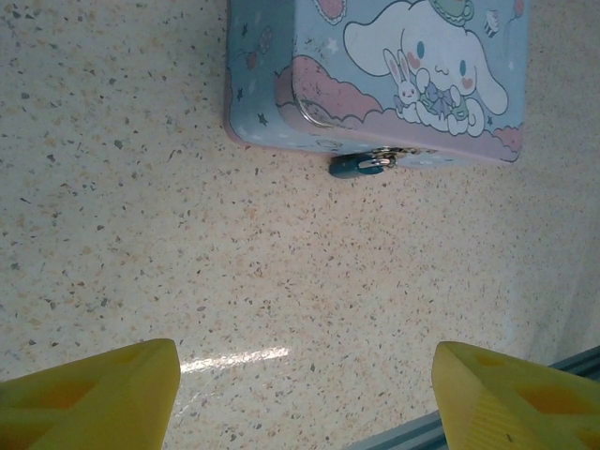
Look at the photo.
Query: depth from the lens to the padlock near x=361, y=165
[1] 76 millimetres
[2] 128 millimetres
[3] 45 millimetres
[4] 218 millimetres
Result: 4
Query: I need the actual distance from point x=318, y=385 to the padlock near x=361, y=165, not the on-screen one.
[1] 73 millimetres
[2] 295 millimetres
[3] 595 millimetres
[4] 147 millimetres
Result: 4
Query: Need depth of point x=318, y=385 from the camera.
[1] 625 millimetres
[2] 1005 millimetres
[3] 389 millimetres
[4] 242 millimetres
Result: 4
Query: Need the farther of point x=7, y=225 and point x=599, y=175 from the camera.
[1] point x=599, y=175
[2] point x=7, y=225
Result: 1
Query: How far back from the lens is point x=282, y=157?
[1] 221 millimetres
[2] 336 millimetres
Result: 1
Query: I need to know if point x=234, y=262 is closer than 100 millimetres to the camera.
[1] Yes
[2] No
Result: 2
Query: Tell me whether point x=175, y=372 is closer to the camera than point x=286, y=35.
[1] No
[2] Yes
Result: 2
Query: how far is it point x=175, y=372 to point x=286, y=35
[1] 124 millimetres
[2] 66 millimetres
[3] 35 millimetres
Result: 1
